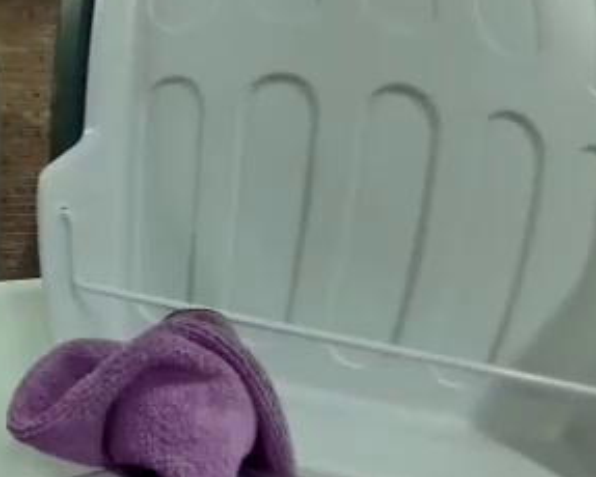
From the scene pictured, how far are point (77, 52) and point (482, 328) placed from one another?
283mm

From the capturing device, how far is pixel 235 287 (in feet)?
0.568

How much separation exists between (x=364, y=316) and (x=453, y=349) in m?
0.056

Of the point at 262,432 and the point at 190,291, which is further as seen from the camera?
the point at 190,291

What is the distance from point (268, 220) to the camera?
170 millimetres

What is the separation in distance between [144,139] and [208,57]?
5.9 cm

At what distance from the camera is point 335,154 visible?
0.167 meters

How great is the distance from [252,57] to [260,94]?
0.072 feet

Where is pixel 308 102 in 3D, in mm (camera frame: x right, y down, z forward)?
(7, -70, 166)

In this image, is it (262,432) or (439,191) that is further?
(439,191)

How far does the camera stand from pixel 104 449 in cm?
6.9

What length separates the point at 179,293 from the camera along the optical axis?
174 millimetres

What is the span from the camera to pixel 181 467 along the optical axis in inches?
2.71

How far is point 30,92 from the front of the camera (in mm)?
1338

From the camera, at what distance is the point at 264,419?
90 millimetres

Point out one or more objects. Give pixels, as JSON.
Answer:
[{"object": "shelf", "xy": [356, 355]}]

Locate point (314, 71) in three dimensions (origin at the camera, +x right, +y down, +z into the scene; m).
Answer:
(0.012, -0.086, 0.165)

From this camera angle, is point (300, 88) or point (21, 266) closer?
point (300, 88)
